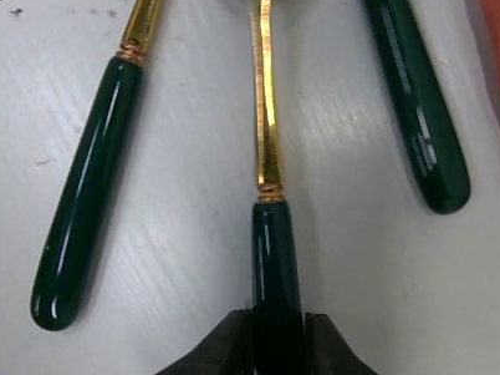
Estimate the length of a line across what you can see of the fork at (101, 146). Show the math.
Actual span ≈ 1.2 cm
Opposite edges: (80, 140), (122, 152)
Span in pixels = sqrt((122 - 80)^2 + (152 - 140)^2) = 44 px
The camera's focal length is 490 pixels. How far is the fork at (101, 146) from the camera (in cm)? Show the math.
Distance = focal length * actual span / span in pixels = 490 * 1.2 / 44 = 13.4 cm
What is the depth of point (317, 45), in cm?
13.8
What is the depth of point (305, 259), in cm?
14.8
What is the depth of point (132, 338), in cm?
15.6
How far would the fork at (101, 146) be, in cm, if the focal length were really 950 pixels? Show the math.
Distance = focal length * actual span / span in pixels = 950 * 1.2 / 44 = 25.9 cm
